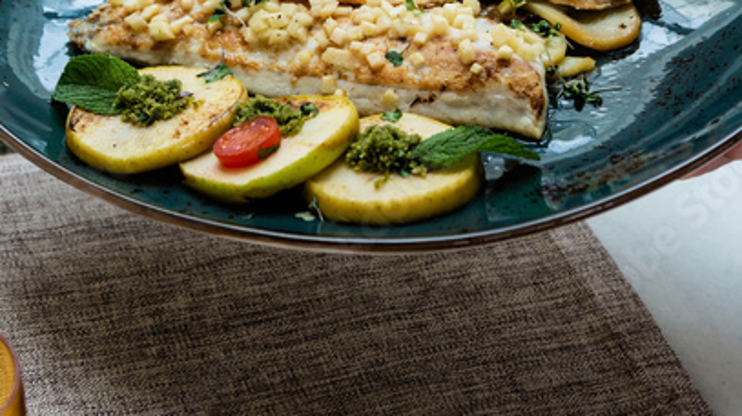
the fish fillet at x=332, y=50 to the cherry tomato half at x=248, y=143 straight line: 69 mm.
the fish fillet at x=332, y=50 measured length: 169 mm.
